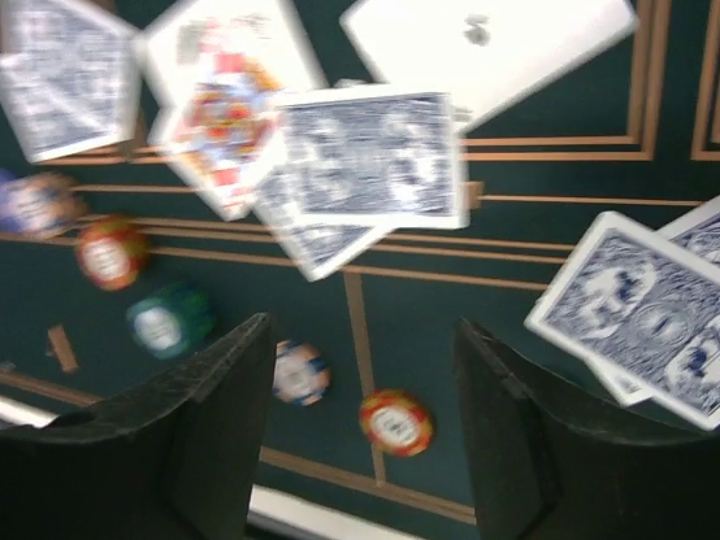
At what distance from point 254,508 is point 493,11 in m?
0.39

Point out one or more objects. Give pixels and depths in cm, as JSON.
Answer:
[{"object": "white card", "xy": [486, 24], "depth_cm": 18.5}]

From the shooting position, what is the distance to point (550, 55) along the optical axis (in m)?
0.18

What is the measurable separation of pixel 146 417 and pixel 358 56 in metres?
0.18

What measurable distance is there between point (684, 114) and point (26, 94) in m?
0.35

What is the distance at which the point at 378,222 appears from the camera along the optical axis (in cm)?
24.1

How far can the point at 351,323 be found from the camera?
0.908ft

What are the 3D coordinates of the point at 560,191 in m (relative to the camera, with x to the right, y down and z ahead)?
(0.079, -0.031, 0.199)

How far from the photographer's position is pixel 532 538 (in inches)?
3.05

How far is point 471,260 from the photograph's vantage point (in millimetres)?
229

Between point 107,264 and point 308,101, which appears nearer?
point 308,101

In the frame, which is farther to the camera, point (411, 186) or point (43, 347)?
point (43, 347)

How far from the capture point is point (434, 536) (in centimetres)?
32.3

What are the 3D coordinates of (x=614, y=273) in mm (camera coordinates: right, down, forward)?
(102, 1, 202)

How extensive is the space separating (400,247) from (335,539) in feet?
0.82

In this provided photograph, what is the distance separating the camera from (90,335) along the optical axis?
1.321ft

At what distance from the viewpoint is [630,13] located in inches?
6.45

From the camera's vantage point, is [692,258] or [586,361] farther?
[586,361]
